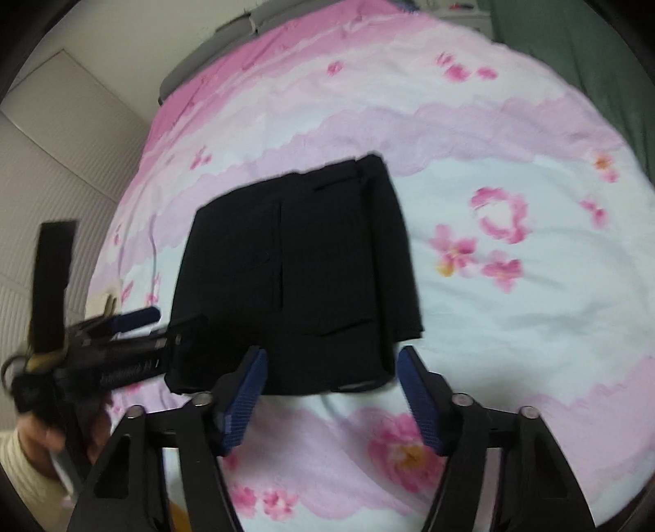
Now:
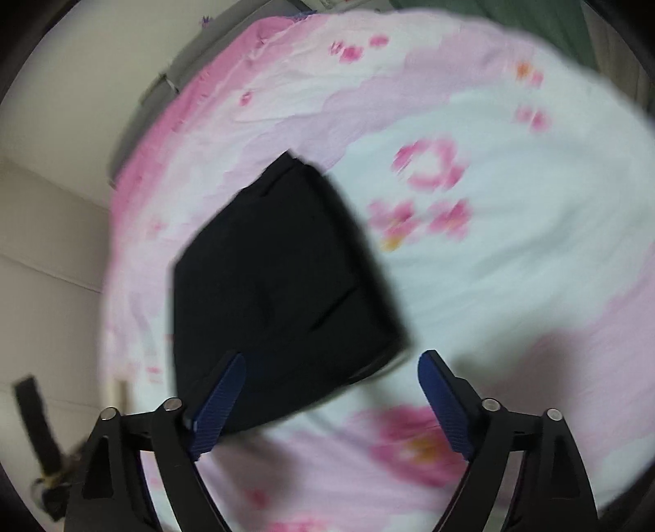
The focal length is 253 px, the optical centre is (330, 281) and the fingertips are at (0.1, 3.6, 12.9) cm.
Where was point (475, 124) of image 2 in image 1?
[549, 195]
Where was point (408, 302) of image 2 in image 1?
[443, 326]
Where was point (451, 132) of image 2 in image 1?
[527, 193]
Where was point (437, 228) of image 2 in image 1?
[490, 273]
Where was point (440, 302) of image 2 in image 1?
[469, 336]
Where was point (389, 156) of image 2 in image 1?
[469, 191]
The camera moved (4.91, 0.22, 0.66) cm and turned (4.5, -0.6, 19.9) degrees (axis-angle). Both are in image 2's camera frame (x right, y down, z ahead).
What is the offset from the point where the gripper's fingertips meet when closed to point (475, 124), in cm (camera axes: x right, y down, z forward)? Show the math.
Match in image 1: (549, 195)
Lens distortion: too large to triangulate
Estimated depth ≈ 17.8 cm
Right of the camera ≈ 14.0 cm
Down from the camera ≈ -15.1 cm
Offset = (right, down, depth) − fingertips = (14.0, -15.1, 17.8) − (0.1, 3.6, 12.9) = (13.9, -18.7, 4.9) cm
Would closing now pinch that exact spot? no
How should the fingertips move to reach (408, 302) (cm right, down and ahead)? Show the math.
Match in image 1: (443, 326)
Lens distortion: too large to triangulate
Estimated depth ≈ 18.4 cm
Right of the camera ≈ 5.9 cm
Down from the camera ≈ 1.6 cm
Offset = (right, down, depth) − fingertips = (5.9, 1.6, 18.4) − (0.1, 3.6, 12.9) = (5.8, -2.0, 5.5) cm
Would closing now pinch that exact spot? no
